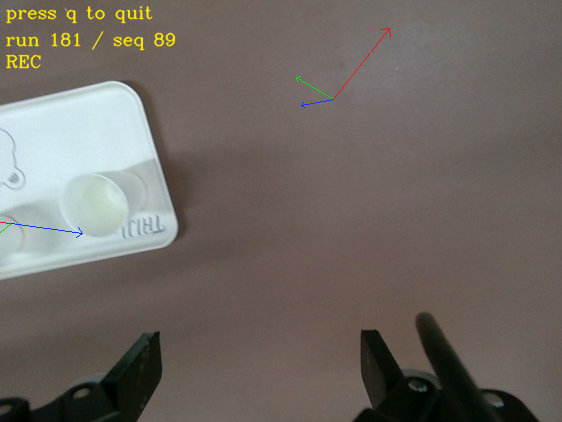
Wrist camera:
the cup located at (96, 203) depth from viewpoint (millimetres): 430
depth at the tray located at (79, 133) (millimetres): 435
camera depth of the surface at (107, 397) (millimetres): 105
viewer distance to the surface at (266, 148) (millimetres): 443
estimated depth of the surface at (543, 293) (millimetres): 496
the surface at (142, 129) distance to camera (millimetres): 431
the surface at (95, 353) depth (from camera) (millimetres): 529
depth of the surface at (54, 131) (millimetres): 435
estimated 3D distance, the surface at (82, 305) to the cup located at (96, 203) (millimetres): 181
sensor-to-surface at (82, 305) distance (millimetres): 507
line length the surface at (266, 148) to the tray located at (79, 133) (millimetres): 242
